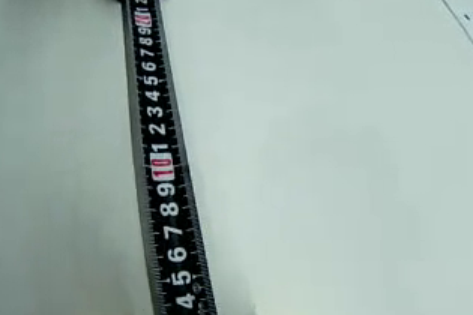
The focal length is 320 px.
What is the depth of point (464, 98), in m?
0.183
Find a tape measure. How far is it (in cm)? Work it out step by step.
Location: (177, 270)
Edge pixels: (140, 202), (192, 192)
Span in the image = √((192 - 140)² + (202 - 192)²) = 53 px
Physical span ≈ 2.3 cm
Distance = focal length × physical span / span in the image = 320 × 2.3 / 53 = 13.9 cm
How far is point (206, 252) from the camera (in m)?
0.141
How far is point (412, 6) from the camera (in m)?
0.215
